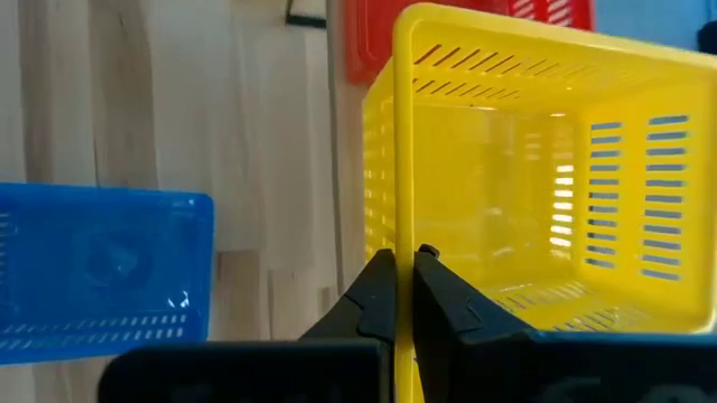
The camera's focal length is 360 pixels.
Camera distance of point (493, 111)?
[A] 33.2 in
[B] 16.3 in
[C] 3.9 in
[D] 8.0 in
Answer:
[D] 8.0 in
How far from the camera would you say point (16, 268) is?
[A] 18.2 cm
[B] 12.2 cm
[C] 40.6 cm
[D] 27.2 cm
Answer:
[D] 27.2 cm
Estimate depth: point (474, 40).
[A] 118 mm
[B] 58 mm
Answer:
[A] 118 mm
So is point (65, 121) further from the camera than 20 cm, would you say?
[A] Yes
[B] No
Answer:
[A] Yes
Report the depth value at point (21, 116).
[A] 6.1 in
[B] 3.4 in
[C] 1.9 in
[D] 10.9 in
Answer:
[D] 10.9 in
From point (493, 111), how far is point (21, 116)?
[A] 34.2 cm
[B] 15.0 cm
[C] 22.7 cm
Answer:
[A] 34.2 cm
